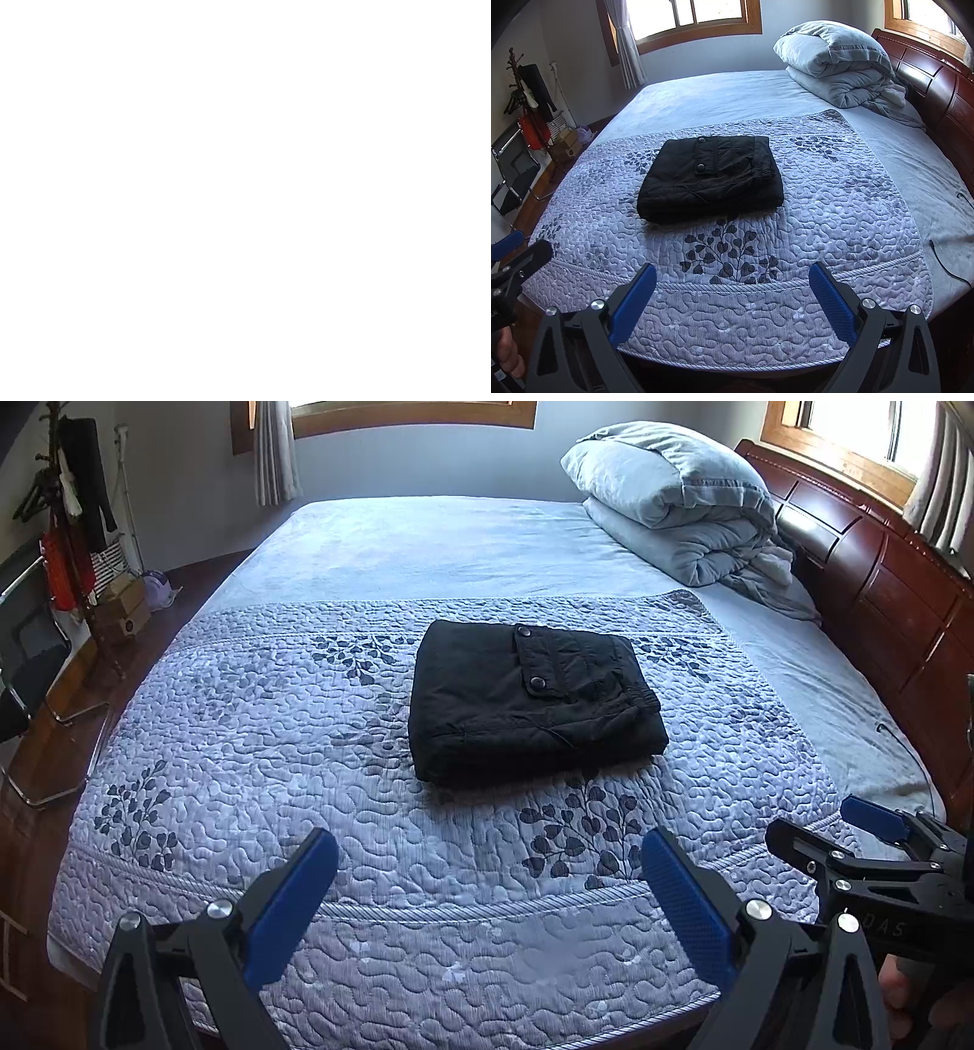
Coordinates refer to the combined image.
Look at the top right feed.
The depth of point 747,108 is 83.9 cm.
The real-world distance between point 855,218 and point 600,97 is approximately 283.5 cm.
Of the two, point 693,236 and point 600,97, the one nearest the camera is point 693,236.
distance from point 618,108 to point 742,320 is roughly 266.6 cm
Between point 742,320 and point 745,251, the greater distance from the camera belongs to point 745,251.
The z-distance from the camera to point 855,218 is 37.6 cm.
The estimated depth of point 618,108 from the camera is 199.0 cm.
